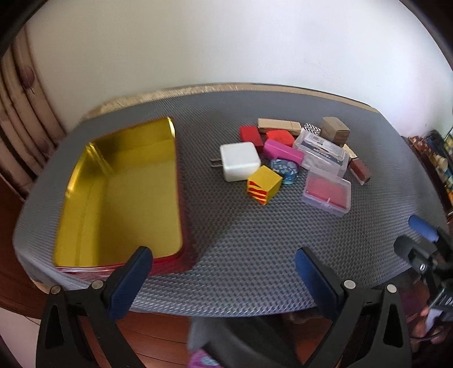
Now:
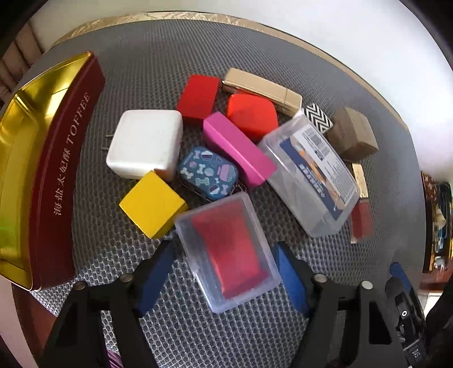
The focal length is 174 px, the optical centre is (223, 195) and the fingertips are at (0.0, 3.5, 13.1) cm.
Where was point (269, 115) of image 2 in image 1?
[289, 136]
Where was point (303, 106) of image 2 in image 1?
[302, 126]
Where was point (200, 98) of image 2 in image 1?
[253, 136]
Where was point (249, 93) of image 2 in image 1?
[274, 129]
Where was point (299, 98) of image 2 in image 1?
[298, 124]
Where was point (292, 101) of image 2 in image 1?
[295, 126]
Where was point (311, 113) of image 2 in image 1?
[307, 128]
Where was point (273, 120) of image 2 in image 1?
[292, 138]
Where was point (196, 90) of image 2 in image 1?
[247, 131]
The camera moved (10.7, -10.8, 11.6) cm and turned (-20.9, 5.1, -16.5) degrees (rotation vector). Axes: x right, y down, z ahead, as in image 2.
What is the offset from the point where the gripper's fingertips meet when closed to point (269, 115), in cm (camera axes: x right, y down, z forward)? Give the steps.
Same point in image 1: (289, 136)
Lens distortion: too large to triangulate
Depth: about 13.8 cm
Right of the camera: about 4.1 cm
Down from the camera: about -7.1 cm
From the fingertips = (right, down, depth) - fingertips = (4.1, -7.1, 13.8) - (0.0, 3.5, 13.1) = (4.1, -10.6, 0.7) cm
Would the fingertips close on that exact spot? no
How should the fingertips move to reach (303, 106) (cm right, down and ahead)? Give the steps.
Same point in image 1: (302, 126)
Lens distortion: too large to triangulate
Depth: about 17.7 cm
Right of the camera: about 9.7 cm
Down from the camera: about -10.9 cm
From the fingertips = (right, down, depth) - fingertips = (9.7, -10.9, 17.7) - (0.0, 3.5, 13.1) = (9.7, -14.4, 4.6) cm
Would the fingertips close on that exact spot? no
